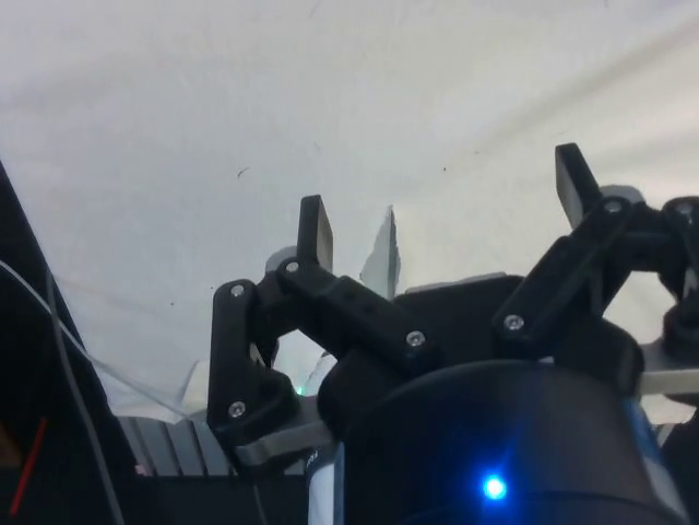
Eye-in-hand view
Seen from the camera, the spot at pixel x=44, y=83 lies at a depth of 58 centimeters.
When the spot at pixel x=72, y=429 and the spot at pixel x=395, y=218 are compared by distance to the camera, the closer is the spot at pixel x=395, y=218.
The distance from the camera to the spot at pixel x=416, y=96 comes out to 59 centimeters.
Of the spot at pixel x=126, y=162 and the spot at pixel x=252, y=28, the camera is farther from the spot at pixel x=126, y=162.
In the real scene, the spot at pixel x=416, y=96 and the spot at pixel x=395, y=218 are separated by 14 centimeters, point to point.
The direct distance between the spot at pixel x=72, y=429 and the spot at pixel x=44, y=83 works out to 72 centimeters.
